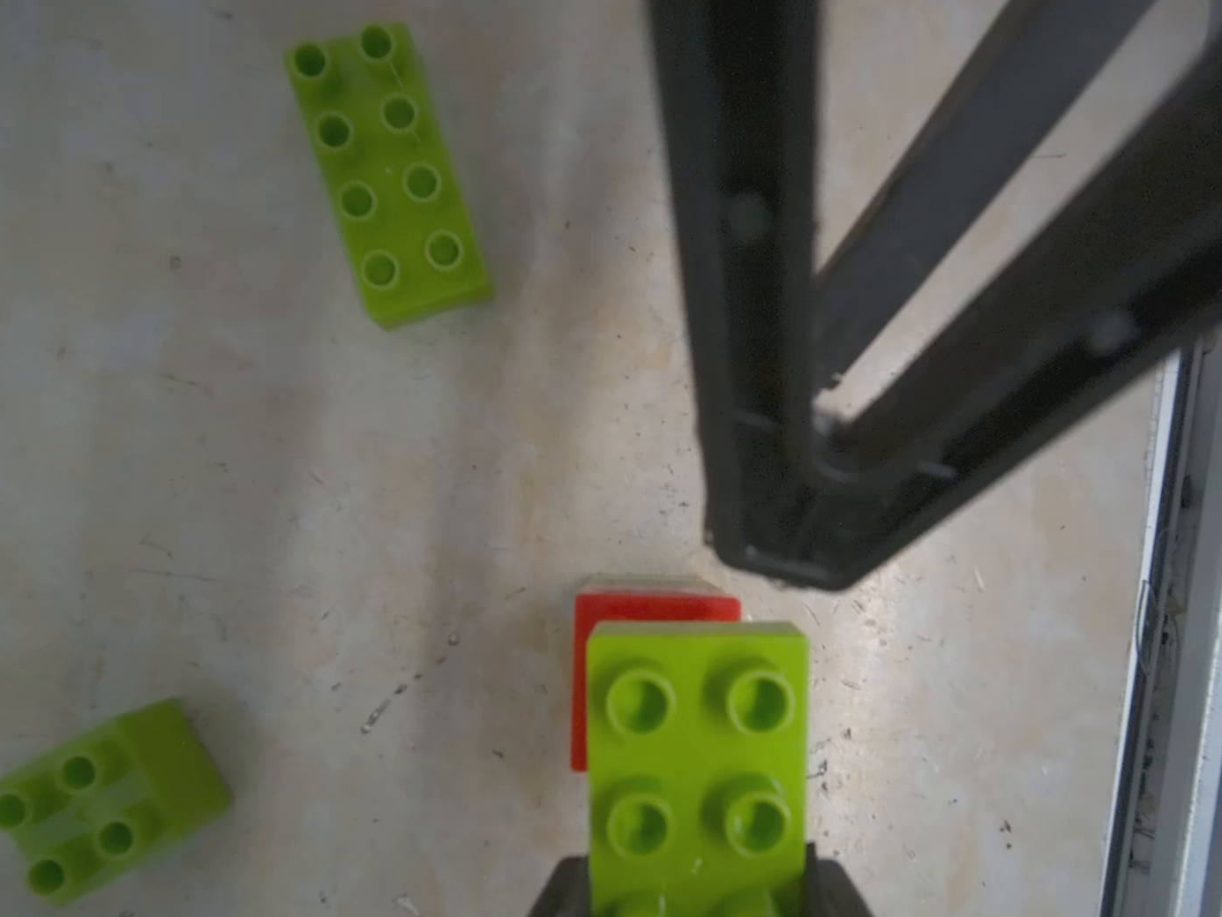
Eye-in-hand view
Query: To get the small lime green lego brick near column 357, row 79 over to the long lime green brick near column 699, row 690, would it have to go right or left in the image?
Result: right
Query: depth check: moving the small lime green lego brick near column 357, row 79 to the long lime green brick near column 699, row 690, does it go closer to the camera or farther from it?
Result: closer
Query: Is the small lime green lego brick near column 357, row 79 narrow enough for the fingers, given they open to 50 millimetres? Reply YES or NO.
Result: YES
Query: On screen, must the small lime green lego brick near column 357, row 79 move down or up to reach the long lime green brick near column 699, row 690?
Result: down
